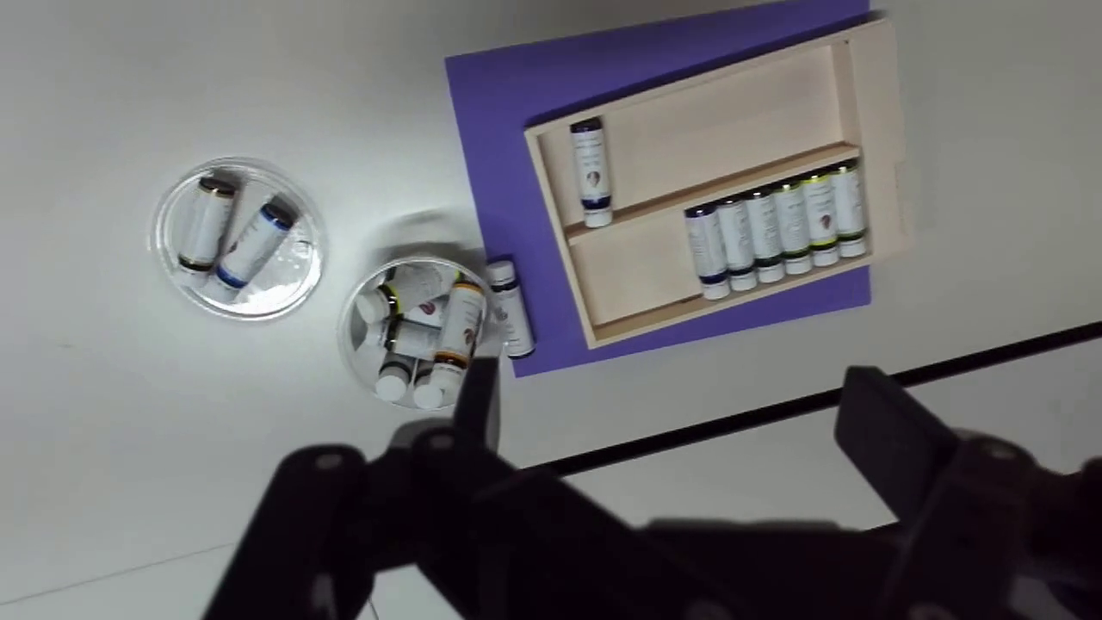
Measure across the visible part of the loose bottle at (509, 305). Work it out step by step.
Physical size ≈ 8.2 cm
Edges: (499, 260), (522, 358)
Size in pixels = sqrt((522 - 499)^2 + (358 - 260)^2) = 101 px
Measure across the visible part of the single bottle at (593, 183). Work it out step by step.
Physical size ≈ 8.0 cm
Edges: (585, 120), (600, 227)
Size in pixels = sqrt((600 - 585)^2 + (227 - 120)^2) = 108 px
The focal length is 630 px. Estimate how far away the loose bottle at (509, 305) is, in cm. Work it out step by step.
Distance from the camera = focal length * physical size / size in pixels = 630 * 8.2 / 101 = 51.1 cm
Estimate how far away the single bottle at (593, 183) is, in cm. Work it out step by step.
Distance from the camera = focal length * physical size / size in pixels = 630 * 8.0 / 108 = 46.7 cm
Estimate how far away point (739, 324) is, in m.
0.554
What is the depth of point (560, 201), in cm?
49.4
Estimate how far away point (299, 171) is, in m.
0.465
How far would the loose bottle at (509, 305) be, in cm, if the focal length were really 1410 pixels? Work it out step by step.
Distance from the camera = focal length * physical size / size in pixels = 1410 * 8.2 / 101 = 114.5 cm
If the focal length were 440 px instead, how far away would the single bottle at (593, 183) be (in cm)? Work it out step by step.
Distance from the camera = focal length * physical size / size in pixels = 440 * 8.0 / 108 = 32.6 cm
